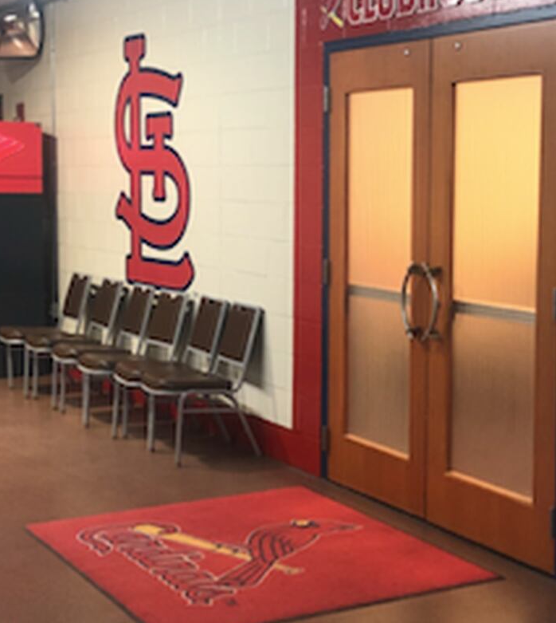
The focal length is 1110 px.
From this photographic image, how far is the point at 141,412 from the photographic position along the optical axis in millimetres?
7131

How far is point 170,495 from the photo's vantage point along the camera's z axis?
17.2ft

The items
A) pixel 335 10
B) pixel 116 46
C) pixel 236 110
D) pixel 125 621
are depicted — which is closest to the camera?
pixel 125 621

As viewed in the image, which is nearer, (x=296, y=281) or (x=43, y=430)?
(x=296, y=281)

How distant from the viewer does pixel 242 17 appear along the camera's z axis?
5.86 metres

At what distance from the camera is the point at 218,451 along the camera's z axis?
6054mm

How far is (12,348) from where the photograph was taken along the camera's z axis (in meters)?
8.29

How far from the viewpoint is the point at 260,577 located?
13.7 ft

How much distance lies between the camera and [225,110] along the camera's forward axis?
6112 millimetres

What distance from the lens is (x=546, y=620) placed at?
3.75 metres

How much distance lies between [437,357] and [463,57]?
1.24 metres

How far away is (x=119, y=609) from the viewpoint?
3934mm

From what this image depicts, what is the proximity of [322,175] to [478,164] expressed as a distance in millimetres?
1143

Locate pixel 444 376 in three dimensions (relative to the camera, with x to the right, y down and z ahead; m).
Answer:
(0.68, 0.27, 4.57)

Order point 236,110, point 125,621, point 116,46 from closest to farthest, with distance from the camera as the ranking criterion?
point 125,621, point 236,110, point 116,46

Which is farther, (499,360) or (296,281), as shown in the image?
(296,281)

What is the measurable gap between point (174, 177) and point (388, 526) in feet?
9.32

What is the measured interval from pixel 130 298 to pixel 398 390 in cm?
273

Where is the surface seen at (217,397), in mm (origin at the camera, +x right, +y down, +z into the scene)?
(-327, 465, 6205)

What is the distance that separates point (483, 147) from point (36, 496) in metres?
2.59

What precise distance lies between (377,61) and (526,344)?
1.49m

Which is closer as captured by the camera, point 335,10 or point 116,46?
point 335,10

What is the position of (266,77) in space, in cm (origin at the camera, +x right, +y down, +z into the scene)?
(-6, -121, 570)
